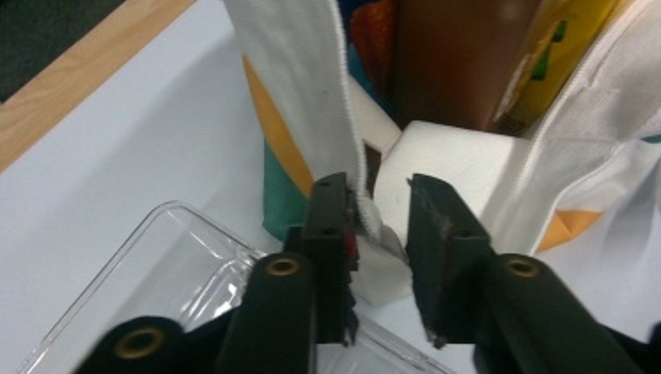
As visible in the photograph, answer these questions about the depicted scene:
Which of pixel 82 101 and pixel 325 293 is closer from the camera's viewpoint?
pixel 325 293

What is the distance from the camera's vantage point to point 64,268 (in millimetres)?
232

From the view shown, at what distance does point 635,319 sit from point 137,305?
0.26 meters

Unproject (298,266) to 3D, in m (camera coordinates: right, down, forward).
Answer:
(-0.006, 0.015, 0.073)

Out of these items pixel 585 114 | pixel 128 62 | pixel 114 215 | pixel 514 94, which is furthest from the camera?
pixel 128 62

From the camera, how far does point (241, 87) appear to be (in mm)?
279

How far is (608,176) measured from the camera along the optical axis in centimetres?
20.8

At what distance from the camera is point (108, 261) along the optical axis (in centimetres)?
23.1

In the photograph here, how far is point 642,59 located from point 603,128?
2.9 centimetres

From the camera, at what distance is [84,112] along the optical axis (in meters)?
0.28

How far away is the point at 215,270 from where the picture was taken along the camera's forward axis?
22.2cm

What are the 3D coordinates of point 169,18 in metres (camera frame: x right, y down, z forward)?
(-0.143, -0.149, 0.349)

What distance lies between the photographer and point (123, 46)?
1.113 ft

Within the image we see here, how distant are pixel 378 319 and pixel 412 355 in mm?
24

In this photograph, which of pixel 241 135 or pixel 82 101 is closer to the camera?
pixel 241 135

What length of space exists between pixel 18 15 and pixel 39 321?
159.0cm

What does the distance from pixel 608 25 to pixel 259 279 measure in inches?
6.64

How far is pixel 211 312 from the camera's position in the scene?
0.694 ft

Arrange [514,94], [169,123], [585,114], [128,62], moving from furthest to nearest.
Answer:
[128,62], [169,123], [514,94], [585,114]

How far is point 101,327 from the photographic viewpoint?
214 mm

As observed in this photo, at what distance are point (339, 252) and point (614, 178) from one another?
0.21 meters

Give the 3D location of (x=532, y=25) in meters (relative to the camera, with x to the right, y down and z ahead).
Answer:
(0.064, -0.051, 0.121)

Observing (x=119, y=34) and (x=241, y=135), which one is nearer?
(x=241, y=135)
